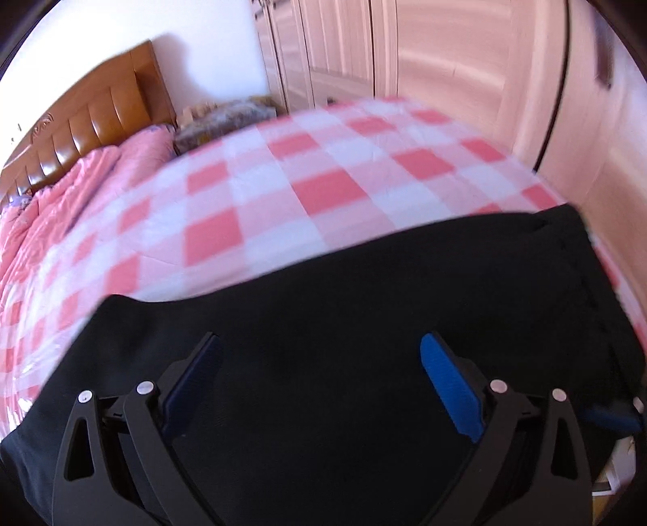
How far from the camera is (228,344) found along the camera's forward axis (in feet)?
0.413

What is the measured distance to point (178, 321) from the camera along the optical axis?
136 mm

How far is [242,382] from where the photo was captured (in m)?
0.116

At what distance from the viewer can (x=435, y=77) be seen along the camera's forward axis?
0.316 metres

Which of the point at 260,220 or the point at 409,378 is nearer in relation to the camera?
the point at 409,378

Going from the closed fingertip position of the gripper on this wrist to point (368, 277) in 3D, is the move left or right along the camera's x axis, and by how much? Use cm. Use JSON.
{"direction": "right", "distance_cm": 2.6}

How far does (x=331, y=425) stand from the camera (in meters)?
0.101

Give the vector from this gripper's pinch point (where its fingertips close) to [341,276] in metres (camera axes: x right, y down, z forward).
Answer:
(0.011, -0.029, 0.010)

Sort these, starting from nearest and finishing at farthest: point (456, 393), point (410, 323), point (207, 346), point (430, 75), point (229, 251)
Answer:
point (456, 393) → point (207, 346) → point (410, 323) → point (229, 251) → point (430, 75)

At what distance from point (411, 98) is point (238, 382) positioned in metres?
0.493

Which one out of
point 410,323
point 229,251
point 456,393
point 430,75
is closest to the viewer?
point 456,393

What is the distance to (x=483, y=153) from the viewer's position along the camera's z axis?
0.245m

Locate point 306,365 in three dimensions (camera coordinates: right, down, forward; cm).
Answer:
(-0.8, 5.0, 11.9)

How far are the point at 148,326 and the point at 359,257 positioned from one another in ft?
0.480

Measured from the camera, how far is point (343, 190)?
214 millimetres

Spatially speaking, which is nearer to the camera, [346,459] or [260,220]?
[346,459]

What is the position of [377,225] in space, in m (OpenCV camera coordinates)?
(0.042, -0.031, 0.186)

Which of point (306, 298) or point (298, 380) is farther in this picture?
point (306, 298)

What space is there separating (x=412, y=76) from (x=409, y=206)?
1.254 feet

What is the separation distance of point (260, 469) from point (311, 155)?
280 mm

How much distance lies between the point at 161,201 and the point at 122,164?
0.850 metres

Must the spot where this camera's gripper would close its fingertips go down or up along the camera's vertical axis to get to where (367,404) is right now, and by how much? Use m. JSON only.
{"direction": "down", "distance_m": 0.031}

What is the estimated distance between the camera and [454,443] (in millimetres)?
86

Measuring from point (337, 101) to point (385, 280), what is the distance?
0.763 m

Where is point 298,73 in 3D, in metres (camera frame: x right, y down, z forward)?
(-0.099, -0.801, 0.804)

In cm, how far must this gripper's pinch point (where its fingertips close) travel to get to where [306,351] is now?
1.4

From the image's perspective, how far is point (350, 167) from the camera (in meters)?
0.235
